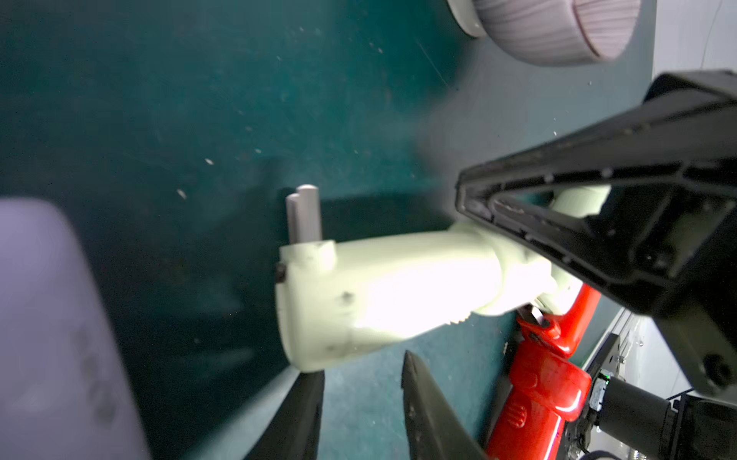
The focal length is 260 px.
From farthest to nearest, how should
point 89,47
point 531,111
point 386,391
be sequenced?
point 531,111, point 386,391, point 89,47

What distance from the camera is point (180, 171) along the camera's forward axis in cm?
7.5

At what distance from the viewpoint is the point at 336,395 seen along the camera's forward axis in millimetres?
114

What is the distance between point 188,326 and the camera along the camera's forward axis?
0.261ft

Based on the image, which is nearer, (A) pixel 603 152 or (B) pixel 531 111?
(A) pixel 603 152

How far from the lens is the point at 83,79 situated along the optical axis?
2.46 inches

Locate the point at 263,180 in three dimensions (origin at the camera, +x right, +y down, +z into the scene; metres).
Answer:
(-0.034, -0.013, 0.088)

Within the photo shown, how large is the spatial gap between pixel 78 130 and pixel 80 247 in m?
0.027

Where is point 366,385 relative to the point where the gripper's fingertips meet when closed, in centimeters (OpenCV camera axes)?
(0.1, 2.2, 2.7)

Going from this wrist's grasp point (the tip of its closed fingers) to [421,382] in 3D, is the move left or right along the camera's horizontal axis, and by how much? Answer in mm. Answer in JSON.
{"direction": "right", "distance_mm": 17}

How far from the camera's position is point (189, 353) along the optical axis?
0.263 feet

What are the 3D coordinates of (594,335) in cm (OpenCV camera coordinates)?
(30.0, 13.9, 33.6)

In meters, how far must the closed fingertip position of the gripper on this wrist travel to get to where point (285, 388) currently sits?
0.032

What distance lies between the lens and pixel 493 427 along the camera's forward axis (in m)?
0.200

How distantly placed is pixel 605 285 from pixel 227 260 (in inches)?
5.33

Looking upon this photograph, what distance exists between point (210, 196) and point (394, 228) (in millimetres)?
76

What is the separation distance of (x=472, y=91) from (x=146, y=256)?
0.163 metres

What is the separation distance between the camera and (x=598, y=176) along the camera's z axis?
8.6cm

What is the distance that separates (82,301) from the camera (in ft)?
0.213

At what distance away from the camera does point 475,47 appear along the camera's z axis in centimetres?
14.4

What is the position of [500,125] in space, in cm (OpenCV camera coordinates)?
(8.8, -5.8, 16.7)

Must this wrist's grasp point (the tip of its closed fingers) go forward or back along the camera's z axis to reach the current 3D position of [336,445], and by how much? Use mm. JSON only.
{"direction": "forward", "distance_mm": 21}

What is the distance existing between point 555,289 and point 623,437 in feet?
0.930

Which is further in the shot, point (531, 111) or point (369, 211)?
point (531, 111)

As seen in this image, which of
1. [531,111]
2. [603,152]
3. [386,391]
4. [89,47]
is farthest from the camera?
[531,111]

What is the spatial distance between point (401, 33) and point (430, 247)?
0.090 meters

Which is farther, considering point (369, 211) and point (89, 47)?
point (369, 211)
